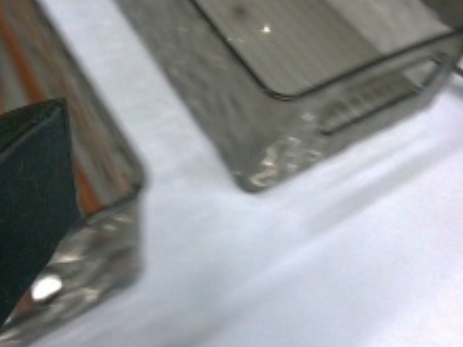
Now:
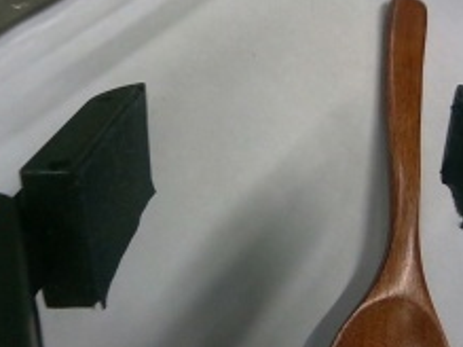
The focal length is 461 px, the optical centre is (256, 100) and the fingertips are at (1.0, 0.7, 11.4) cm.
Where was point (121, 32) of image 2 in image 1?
[377, 180]
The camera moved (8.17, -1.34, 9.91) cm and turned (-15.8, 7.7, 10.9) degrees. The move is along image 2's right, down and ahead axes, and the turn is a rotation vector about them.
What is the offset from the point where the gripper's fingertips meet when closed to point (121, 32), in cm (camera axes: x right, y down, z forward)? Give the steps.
In image 1: (377, 180)
Lens distortion: small
With the camera's turn undone = (377, 180) rotated by (15.8, -7.7, -10.9) degrees = (313, 34)
Disparity in x = 313 - 121 = 192 px
Pixels from centre = 313 - 256 = 57 px
Depth = (focal length * move right - pixels from centre * move ahead) / disparity = (461 * 8.17 - 57 * 9.91) / 192 = (3766.37 - 564.87) / 192 = 3201.5 / 192 = 16.7 cm
Right of the camera = (x - centre x) * depth / focal length = (121 - 256) * 16.7 / 461 = -4.9 cm
Down from the camera = (y - centre y) * depth / focal length = (32 - 100) * 16.7 / 461 = -2.5 cm
From the fingertips = (right, down, depth) - fingertips = (-4.9, -2.5, 16.7) - (1.0, 0.7, 11.4) = (-5.9, -3.2, 5.3) cm
If I closed now, would that point be between the fingertips? no
